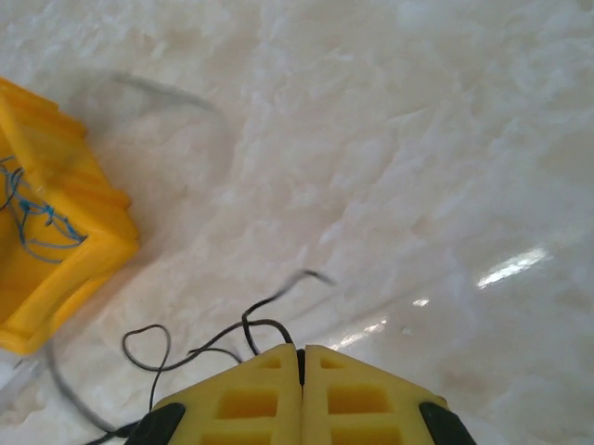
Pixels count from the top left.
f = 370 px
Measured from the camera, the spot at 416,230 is eight inches away.
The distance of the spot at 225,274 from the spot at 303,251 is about two inches.
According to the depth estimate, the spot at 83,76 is thirteen inches from the camera.
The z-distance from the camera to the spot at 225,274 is ten inches.
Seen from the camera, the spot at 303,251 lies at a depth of nine inches.
